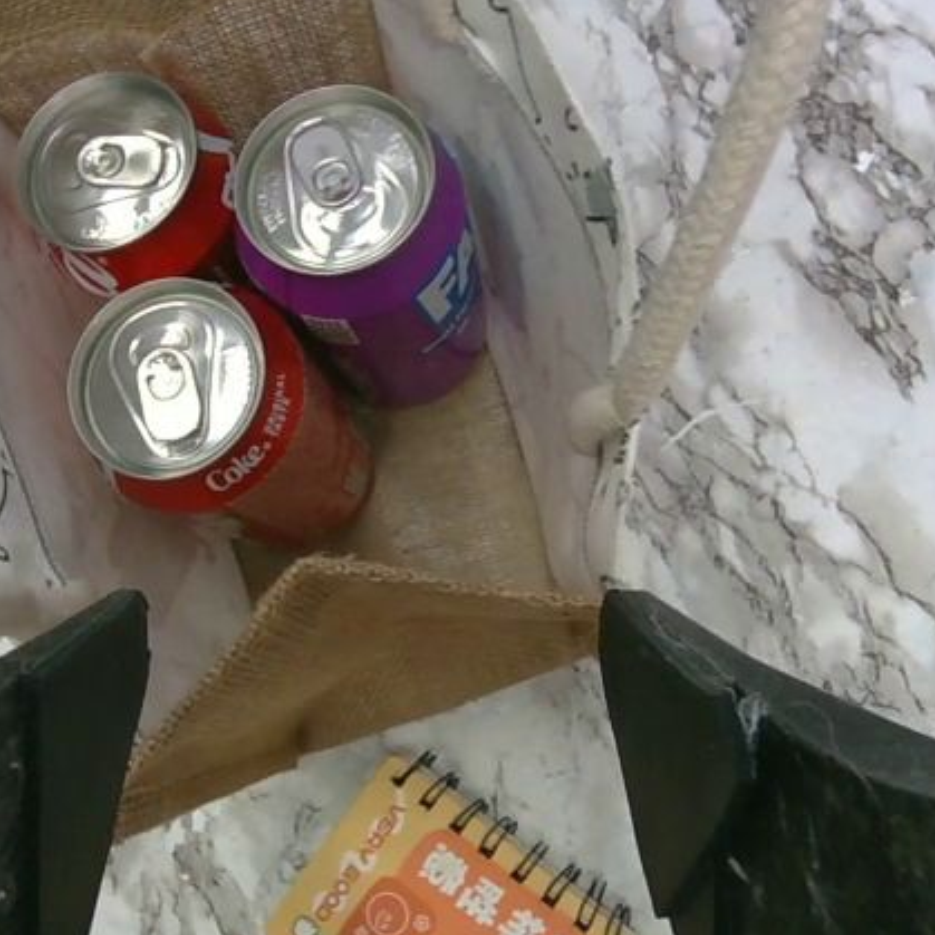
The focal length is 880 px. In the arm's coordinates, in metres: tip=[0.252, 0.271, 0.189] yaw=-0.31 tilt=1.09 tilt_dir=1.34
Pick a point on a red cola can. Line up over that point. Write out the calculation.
Red cola can: at (126, 164)
Where the gripper would land: (417, 625)
Error right in the image ≈ -0.080 m
Error up in the image ≈ 0.126 m
Image right, in the arm's axes = (cos(yaw), sin(yaw)) = (cos(-0.31), sin(-0.31)) = (0.952, -0.305)
Image up, in the arm's axes = (-sin(yaw), cos(yaw)) = (0.305, 0.952)
Move = error right * image right + error up * image up = -0.080 * (0.952, -0.305) + 0.126 * (0.305, 0.952) = (-0.038, 0.144) m
New position = tip + move = (0.252, 0.271) + (-0.038, 0.144) = (0.214, 0.415) m
Length of the move = sqrt((-0.038)^2 + 0.144^2) = 0.149 m
Lined up already (within 0.02 m)? 0.149 >= 0.02, so no
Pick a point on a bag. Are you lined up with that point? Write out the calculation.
Bag: at (458, 592)
Where the gripper would land: (417, 625)
Error right in the image ≈ 0.011 m
Error up in the image ≈ 0.005 m
Image right, in the arm's axes = (cos(yaw), sin(yaw)) = (cos(-0.31), sin(-0.31)) = (0.952, -0.305)
Image up, in the arm's axes = (-sin(yaw), cos(yaw)) = (0.305, 0.952)
Move = error right * image right + error up * image up = 0.011 * (0.952, -0.305) + 0.005 * (0.305, 0.952) = (0.012, 0.001) m
New position = tip + move = (0.252, 0.271) + (0.012, 0.001) = (0.264, 0.272) m
Length of the move = sqrt(0.012^2 + 0.001^2) = 0.012 m
Lined up (within 0.02 m)? 0.012 < 0.02, so yes
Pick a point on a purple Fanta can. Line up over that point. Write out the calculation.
Purple Fanta can: at (353, 215)
Where the gripper would land: (417, 625)
Error right in the image ≈ -0.017 m
Error up in the image ≈ 0.106 m
Image right, in the arm's axes = (cos(yaw), sin(yaw)) = (cos(-0.31), sin(-0.31)) = (0.952, -0.305)
Image up, in the arm's axes = (-sin(yaw), cos(yaw)) = (0.305, 0.952)
Move = error right * image right + error up * image up = -0.017 * (0.952, -0.305) + 0.106 * (0.305, 0.952) = (0.016, 0.106) m
New position = tip + move = (0.252, 0.271) + (0.016, 0.106) = (0.268, 0.377) m
Length of the move = sqrt(0.016^2 + 0.106^2) = 0.107 m
Lined up already (within 0.02 m)? 0.107 >= 0.02, so no
